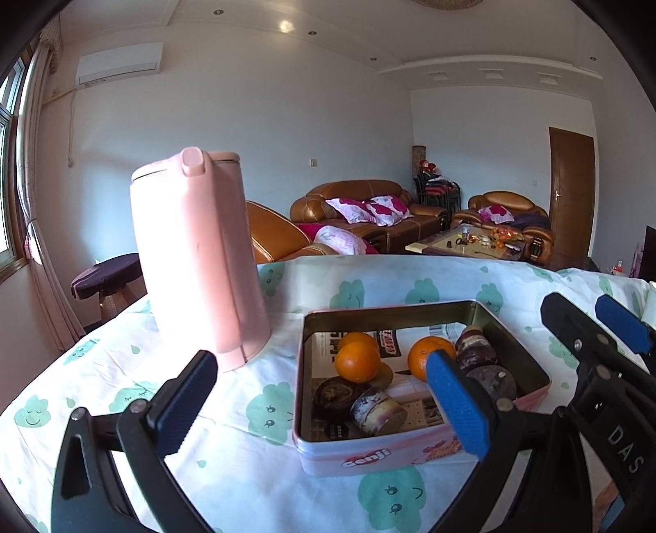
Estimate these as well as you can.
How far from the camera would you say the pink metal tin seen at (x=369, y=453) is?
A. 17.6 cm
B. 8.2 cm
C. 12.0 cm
C

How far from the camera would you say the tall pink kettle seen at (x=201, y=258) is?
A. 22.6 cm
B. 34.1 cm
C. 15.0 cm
C

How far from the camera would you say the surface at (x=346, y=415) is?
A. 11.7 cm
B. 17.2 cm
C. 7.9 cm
B

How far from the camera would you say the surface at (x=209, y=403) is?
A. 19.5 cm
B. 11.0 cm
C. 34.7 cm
A

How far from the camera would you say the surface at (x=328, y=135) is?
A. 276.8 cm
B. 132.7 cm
A

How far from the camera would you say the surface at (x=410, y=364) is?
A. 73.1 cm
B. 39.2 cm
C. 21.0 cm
C

